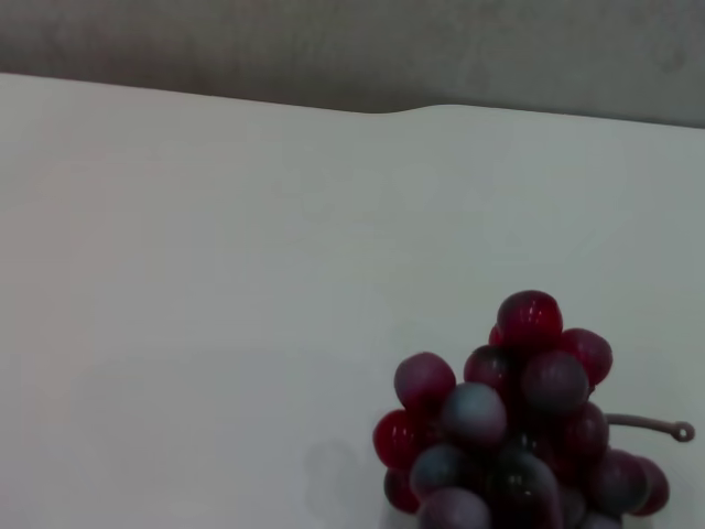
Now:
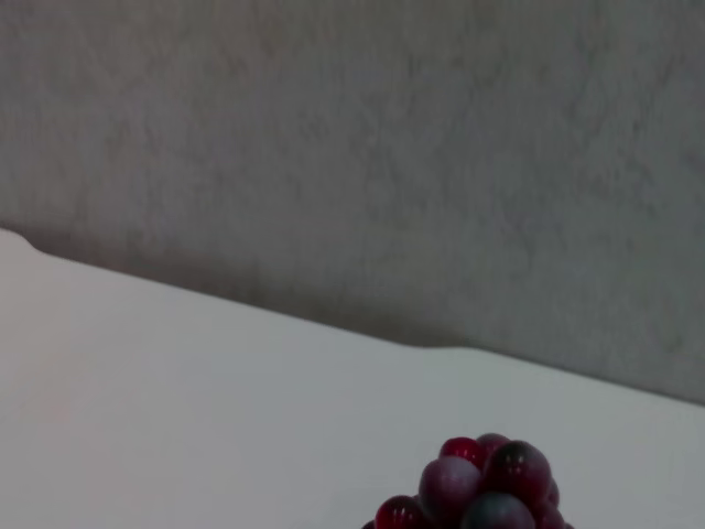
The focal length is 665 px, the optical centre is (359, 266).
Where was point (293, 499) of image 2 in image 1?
[254, 300]
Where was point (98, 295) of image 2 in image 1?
[22, 108]
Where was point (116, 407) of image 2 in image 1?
[55, 230]
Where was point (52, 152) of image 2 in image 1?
out of view
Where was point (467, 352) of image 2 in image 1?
[441, 110]
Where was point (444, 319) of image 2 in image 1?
[411, 76]
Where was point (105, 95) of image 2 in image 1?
out of view
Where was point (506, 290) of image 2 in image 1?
[476, 30]
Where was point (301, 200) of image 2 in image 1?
out of view
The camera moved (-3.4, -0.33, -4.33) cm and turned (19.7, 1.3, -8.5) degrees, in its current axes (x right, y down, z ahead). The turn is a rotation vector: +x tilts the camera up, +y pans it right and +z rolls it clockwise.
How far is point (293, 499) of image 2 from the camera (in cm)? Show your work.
In image 1: (254, 300)
Lens distortion: small
With the camera's turn undone = (254, 300) rotated by (-19.7, -1.3, 8.5) degrees = (207, 524)
Disparity in x = 207 - 293 = -86 px
Pixels from centre = 207 - 359 = -152 px
Depth = (focal length * move right - pixels from centre * move ahead) / disparity = (665 * (-3.4) - (-152) * (-4.33)) / (-86) = (-2261 - 658.16) / (-86) = -2919.16 / (-86) = 33.9 cm
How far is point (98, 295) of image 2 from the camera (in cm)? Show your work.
In image 1: (22, 108)
Lens distortion: small
With the camera's turn undone = (22, 108) rotated by (-19.7, -1.3, 8.5) degrees = (24, 290)
Disparity in x = 24 - 98 = -74 px
Pixels from centre = 24 - 359 = -335 px
Depth = (focal length * move right - pixels from centre * move ahead) / disparity = (665 * (-3.4) - (-335) * (-4.33)) / (-74) = (-2261 - 1450.55) / (-74) = -3711.55 / (-74) = 50.2 cm
